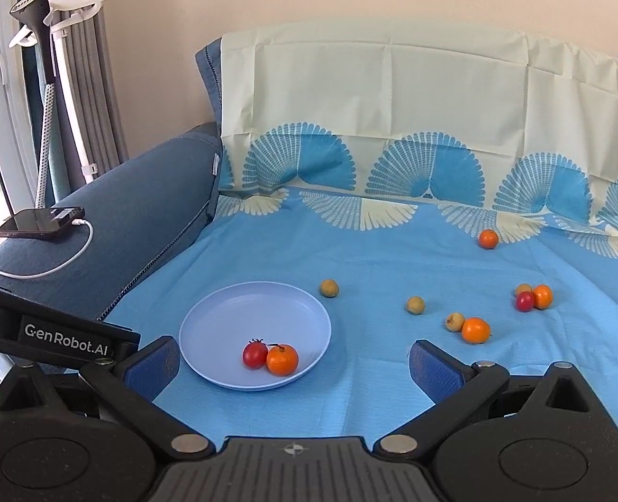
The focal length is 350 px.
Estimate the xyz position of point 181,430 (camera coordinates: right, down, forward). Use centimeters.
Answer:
(-2.5, 3.5, 6.0)

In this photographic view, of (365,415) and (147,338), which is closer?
(365,415)

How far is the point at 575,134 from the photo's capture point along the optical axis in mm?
604

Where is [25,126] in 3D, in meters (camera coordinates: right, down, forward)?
(-0.881, -0.398, 0.802)

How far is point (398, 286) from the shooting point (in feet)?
1.77

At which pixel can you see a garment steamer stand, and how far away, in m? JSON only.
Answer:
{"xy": [46, 81], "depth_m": 0.629}

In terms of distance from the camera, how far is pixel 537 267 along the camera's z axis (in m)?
0.55

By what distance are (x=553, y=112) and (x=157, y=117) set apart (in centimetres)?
111.6

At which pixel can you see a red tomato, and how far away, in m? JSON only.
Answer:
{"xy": [255, 353], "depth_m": 0.403}

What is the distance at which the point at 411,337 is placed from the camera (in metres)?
0.45

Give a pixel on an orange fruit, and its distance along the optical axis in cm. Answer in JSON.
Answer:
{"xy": [282, 359], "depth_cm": 39.1}

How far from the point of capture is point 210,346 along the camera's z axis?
433mm

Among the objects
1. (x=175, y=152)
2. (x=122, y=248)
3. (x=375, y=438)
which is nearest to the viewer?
(x=375, y=438)

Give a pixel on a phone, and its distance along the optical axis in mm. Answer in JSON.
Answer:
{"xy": [42, 221], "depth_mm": 407}

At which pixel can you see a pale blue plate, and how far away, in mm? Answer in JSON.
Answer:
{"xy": [223, 319], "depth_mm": 476}

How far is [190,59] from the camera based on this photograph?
0.89 meters

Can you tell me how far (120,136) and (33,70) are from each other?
411mm

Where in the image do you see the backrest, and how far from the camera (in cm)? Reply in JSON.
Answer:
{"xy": [394, 91], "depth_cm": 68.8}

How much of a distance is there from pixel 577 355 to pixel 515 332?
4.15 inches

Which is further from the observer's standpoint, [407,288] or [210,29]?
[210,29]

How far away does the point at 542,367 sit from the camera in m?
0.37

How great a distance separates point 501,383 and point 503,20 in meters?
0.89

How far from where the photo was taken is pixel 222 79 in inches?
29.92
